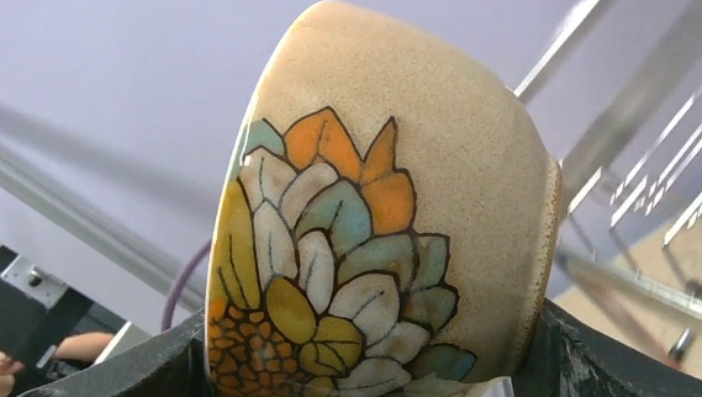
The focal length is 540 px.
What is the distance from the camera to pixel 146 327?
116.2 centimetres

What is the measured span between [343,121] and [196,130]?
2.238ft

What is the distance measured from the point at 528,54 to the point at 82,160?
0.621 meters

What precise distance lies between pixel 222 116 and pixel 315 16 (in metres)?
0.643

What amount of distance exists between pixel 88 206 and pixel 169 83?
244mm

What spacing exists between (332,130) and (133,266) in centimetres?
79.7

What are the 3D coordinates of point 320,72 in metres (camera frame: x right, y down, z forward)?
(-0.005, -0.023, 0.100)

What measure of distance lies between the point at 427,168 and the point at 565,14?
2.049ft

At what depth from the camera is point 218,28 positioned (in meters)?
0.678

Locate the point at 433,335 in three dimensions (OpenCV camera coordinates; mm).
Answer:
(16, 26, 98)

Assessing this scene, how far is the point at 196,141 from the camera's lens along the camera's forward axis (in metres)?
0.748

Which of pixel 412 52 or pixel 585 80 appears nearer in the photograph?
pixel 412 52

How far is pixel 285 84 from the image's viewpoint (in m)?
0.098

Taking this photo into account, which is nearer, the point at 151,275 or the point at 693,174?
the point at 693,174

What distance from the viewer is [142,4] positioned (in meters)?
0.673

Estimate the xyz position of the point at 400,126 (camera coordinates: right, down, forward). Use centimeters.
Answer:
(0.9, -1.3, 9.7)

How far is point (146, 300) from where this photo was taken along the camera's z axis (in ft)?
3.621

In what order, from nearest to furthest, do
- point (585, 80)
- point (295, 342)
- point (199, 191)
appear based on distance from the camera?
point (295, 342)
point (585, 80)
point (199, 191)

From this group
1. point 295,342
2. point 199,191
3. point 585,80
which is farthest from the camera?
point 199,191

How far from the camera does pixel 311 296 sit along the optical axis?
0.094 m

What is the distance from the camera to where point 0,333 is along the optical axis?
1141 millimetres

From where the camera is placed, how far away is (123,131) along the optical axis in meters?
0.753

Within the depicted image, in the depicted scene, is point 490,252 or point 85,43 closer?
point 490,252
